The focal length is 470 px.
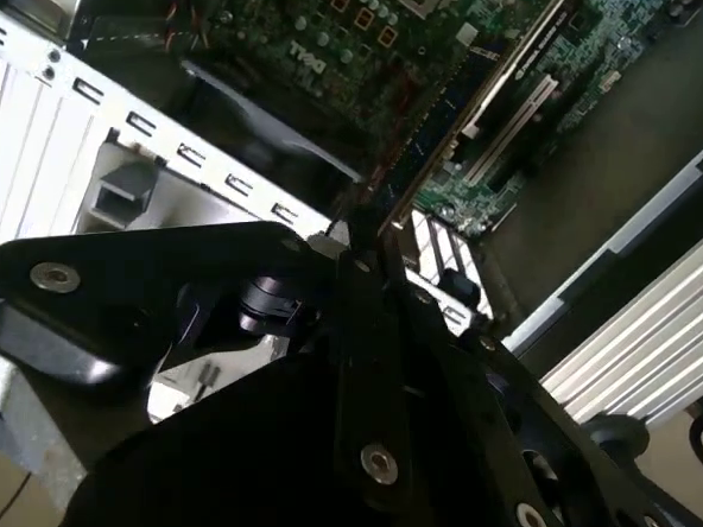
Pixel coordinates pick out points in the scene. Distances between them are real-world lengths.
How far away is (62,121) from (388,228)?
0.328 m

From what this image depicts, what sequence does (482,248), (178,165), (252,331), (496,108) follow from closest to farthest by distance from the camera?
1. (252,331)
2. (178,165)
3. (496,108)
4. (482,248)

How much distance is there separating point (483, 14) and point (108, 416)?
1.044ft

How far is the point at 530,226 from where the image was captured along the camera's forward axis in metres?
0.313

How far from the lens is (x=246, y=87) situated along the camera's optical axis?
21.6 cm

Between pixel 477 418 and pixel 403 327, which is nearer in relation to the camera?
pixel 477 418

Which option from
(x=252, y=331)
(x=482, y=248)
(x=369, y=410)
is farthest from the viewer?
(x=482, y=248)

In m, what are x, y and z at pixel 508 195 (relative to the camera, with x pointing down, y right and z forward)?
(-0.051, 0.118, 0.352)

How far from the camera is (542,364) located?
0.235 metres

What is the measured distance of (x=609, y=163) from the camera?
0.886ft

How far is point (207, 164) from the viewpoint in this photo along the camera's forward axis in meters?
0.191

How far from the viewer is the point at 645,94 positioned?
27.8 centimetres

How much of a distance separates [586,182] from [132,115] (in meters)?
0.248

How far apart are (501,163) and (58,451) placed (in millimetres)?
330

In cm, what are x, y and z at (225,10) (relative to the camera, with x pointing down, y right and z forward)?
(-16.7, -8.3, 30.6)

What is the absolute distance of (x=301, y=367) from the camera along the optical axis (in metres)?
0.086

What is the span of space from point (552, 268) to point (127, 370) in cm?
23.3

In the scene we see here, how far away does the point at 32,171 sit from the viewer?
0.378 meters

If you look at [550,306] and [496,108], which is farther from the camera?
[496,108]

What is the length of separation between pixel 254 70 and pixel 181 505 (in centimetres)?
23.8

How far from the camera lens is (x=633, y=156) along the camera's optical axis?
0.254 m

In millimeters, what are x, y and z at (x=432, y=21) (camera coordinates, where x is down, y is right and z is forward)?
(-157, 53, 302)

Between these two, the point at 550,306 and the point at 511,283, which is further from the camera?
the point at 511,283
